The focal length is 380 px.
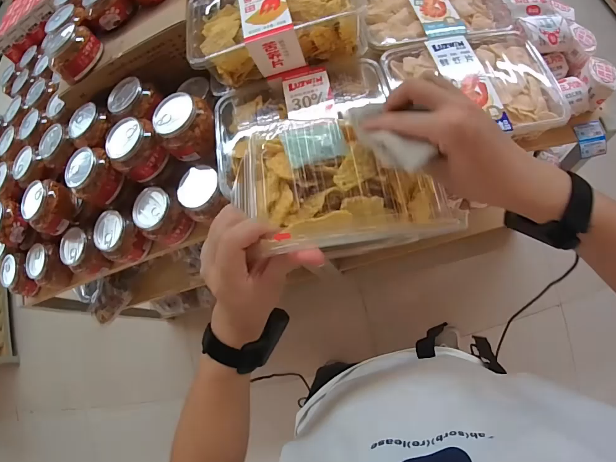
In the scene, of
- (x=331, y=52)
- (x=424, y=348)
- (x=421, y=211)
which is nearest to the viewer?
(x=421, y=211)

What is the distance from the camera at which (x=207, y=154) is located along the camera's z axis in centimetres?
70.5

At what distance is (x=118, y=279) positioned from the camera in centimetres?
115.5

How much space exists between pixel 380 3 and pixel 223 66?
1.161 ft

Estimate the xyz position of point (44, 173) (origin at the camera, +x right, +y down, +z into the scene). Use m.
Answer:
(-0.624, -0.153, 0.736)

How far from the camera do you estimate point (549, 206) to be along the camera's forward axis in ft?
0.869

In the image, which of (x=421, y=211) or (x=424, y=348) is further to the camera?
(x=424, y=348)

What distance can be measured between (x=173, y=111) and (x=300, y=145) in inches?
15.41

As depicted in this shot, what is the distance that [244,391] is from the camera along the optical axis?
0.369 m

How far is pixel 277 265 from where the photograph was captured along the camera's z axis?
0.331 meters

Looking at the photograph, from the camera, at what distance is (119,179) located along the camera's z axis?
0.695 m

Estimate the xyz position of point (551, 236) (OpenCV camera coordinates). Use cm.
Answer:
(21.0, 0.0, 28.2)

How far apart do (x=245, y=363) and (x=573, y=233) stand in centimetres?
32.8

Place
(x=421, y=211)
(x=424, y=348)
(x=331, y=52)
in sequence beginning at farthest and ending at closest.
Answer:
(x=331, y=52) > (x=424, y=348) > (x=421, y=211)

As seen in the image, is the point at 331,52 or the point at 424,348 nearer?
the point at 424,348

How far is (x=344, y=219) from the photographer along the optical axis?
343 millimetres

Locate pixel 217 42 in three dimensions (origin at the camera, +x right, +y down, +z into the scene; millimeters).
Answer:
(-160, -329, 591)

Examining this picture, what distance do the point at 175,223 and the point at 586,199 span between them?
0.648m

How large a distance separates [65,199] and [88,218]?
0.247 feet

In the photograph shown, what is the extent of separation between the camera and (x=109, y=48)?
2.167 ft

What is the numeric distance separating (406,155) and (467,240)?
3.718 feet

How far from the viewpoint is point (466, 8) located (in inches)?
25.56
